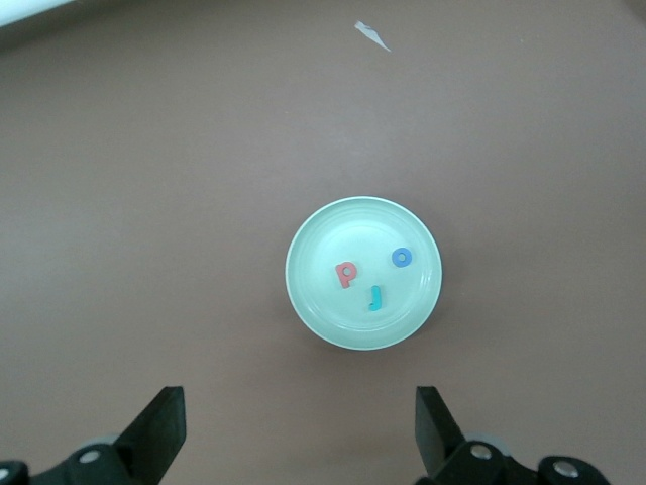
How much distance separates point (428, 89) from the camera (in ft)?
1.592

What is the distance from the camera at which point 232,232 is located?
1.723 ft

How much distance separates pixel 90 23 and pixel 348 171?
1.290ft

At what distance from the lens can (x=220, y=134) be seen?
1.683 feet

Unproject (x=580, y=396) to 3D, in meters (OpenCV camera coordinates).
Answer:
(0.334, 0.196, 0.508)

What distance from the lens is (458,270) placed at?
0.505m

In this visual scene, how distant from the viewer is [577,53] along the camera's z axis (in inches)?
18.35

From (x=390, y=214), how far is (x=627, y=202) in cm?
29.3

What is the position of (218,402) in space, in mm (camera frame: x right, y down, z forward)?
(-153, 221, 552)

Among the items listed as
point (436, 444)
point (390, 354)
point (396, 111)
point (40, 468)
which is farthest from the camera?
point (40, 468)

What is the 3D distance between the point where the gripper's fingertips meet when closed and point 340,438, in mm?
430

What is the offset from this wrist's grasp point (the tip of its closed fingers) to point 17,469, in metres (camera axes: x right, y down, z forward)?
(-0.067, -0.007, -0.067)

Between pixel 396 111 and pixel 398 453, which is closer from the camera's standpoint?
pixel 396 111

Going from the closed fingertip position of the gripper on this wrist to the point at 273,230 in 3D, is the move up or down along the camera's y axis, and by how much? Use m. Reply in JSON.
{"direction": "up", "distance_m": 0.083}

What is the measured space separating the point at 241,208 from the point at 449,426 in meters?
0.443

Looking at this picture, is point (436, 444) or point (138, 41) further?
point (138, 41)

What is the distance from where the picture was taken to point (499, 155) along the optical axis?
1.597 ft

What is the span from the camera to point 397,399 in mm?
529

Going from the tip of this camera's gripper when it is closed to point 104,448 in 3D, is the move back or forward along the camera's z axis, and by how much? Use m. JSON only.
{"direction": "back", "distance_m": 0.057}

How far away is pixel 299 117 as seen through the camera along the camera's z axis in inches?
19.77

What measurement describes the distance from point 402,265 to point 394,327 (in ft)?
0.267

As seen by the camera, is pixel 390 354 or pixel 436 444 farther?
pixel 390 354

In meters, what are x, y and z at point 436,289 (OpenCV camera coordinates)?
(0.137, 0.053, 0.486)

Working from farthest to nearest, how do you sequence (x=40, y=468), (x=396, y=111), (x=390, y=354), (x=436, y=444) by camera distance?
(x=40, y=468) → (x=390, y=354) → (x=396, y=111) → (x=436, y=444)

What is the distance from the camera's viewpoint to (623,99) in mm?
468

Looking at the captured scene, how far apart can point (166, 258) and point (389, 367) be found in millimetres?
339

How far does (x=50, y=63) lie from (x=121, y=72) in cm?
10.0
